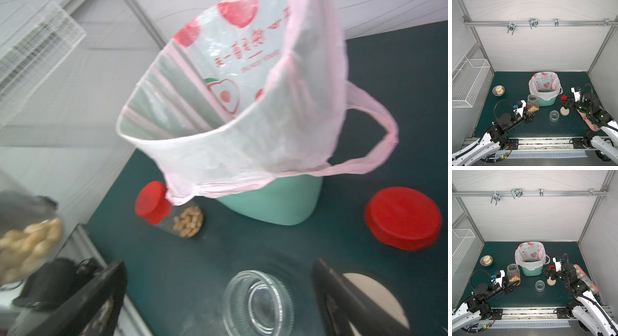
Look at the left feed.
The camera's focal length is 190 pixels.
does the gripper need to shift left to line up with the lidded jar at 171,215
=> yes
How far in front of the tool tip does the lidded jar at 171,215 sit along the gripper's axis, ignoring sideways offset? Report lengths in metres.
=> 0.209 metres
